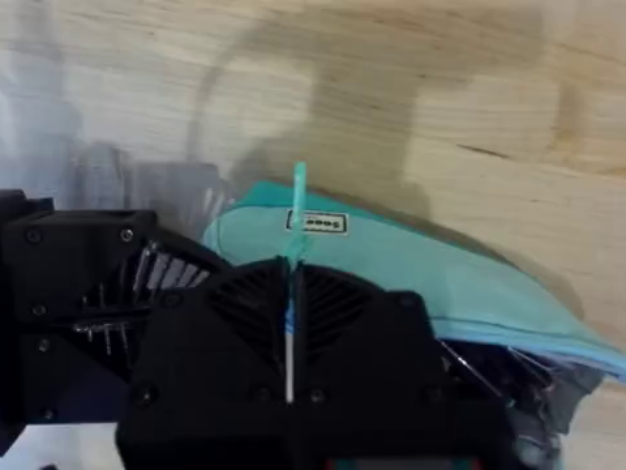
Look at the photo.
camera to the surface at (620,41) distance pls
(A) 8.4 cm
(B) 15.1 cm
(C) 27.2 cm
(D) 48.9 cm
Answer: C
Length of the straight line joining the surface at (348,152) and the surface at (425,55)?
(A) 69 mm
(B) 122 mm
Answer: A
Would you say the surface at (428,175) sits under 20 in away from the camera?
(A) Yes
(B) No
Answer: A
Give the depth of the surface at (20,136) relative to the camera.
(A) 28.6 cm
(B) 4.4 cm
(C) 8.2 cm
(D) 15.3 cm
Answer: A
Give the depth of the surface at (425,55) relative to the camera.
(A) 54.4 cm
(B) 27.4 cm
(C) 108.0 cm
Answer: B
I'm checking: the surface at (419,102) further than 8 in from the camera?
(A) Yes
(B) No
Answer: A
